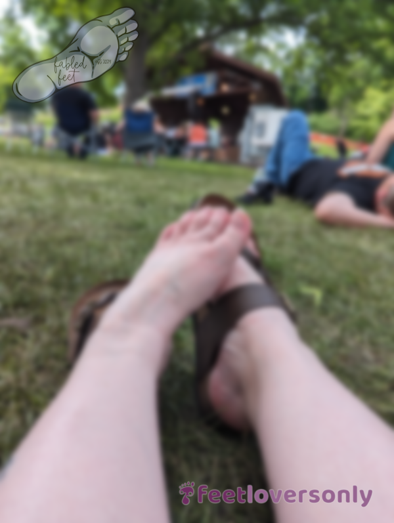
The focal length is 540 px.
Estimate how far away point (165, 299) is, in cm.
52.5
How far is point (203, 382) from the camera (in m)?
0.53
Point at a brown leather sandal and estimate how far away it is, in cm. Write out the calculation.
Pixel: (228, 314)
Edge pixels: (202, 415), (234, 204)
Apparent span = √((234 − 202)² + (415 − 204)²) = 213 px
Physical span ≈ 22.0 cm
Distance = focal length × physical span / apparent span = 540 × 22.0 / 213 = 55.8 cm
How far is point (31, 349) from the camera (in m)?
0.56
